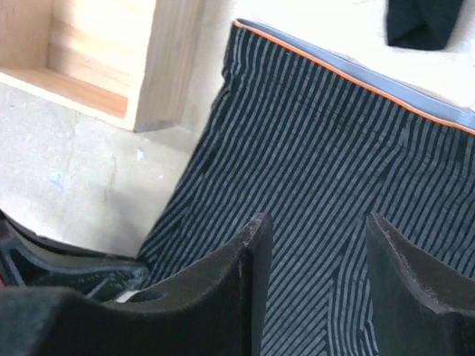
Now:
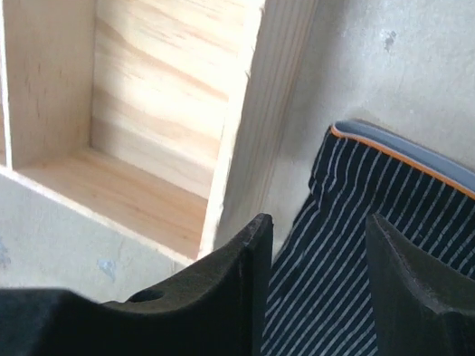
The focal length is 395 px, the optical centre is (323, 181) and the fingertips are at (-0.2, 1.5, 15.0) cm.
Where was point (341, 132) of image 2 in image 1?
[241, 24]
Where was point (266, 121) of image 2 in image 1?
[178, 21]
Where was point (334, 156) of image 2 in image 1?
[237, 44]
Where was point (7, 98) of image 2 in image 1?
out of view
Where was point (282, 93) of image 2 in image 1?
[191, 5]
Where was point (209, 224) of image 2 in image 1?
[132, 100]
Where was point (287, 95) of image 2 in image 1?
[197, 9]
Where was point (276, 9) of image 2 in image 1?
out of view
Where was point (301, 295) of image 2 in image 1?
[219, 170]
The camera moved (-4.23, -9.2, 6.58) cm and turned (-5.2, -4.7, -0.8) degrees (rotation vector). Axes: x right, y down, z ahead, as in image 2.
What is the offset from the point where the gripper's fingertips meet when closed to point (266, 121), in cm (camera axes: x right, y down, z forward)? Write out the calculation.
Match in image 1: (178, 21)
Lens distortion: small
Without the rotation = (178, 21) rotated by (5.2, 4.7, 0.8) degrees = (211, -19)
Parallax in y = -19 - 121 = -140 px
Pixels from centre = -19 - 181 = -200 px
Depth = (focal length * move down - pixels from centre * move ahead) / parallax = (395 * (-9.2) - (-200) * 6.58) / (-140) = (-3634 - (-1316)) / (-140) = -2318 / (-140) = 16.6 cm
Right of the camera = (x - centre x) * depth / focal length = (266 - 323) * 16.6 / 395 = -2.4 cm
Down from the camera = (y - centre y) * depth / focal length = (121 - 181) * 16.6 / 395 = -2.5 cm
Offset = (right, down, depth) - fingertips = (-2.4, -2.5, 16.6) - (-0.2, 1.5, 15.0) = (-2.2, -4.0, 1.6) cm
Between the fingers? no
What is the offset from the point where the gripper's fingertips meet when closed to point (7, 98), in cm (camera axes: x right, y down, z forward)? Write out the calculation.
Match in image 1: out of view, so can't triangulate
Depth: about 17.1 cm
Right of the camera: about -13.9 cm
Down from the camera: about -3.7 cm
Offset = (right, down, depth) - fingertips = (-13.9, -3.7, 17.1) - (-0.2, 1.5, 15.0) = (-13.7, -5.2, 2.1) cm
Between the fingers? no
